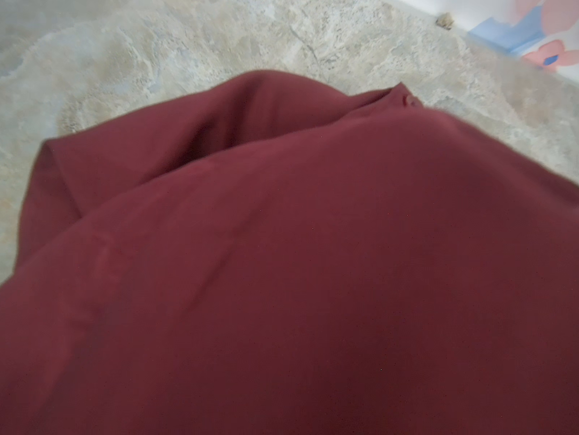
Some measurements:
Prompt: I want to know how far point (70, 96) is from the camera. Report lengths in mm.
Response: 132 millimeters

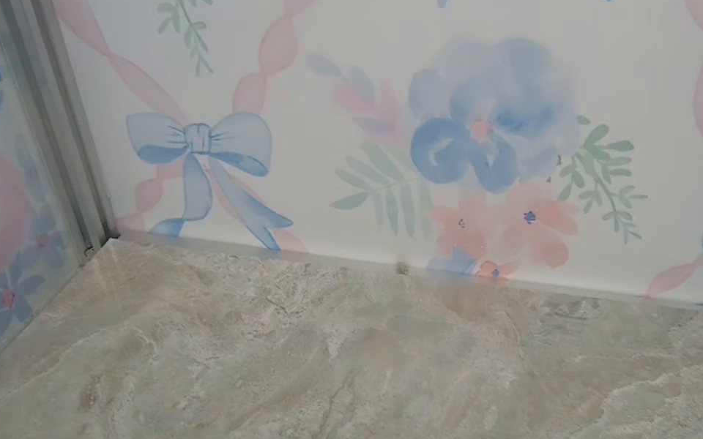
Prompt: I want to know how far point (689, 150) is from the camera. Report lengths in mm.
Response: 407 millimeters

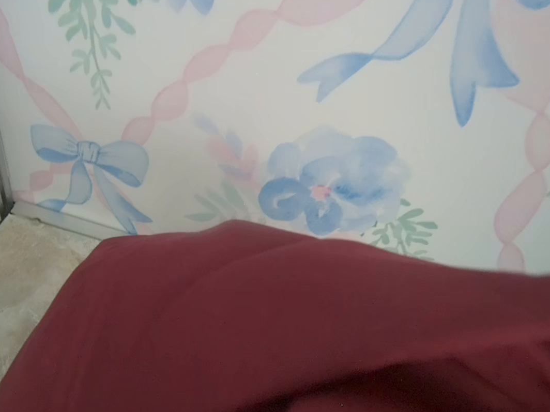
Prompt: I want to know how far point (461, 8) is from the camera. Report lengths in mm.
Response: 300 millimeters

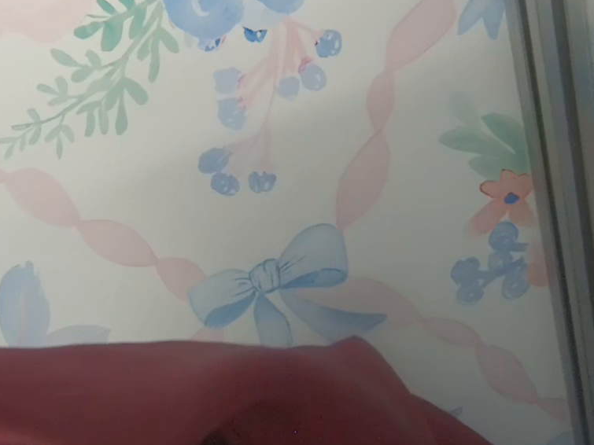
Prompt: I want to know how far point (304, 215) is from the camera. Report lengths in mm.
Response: 462 millimeters

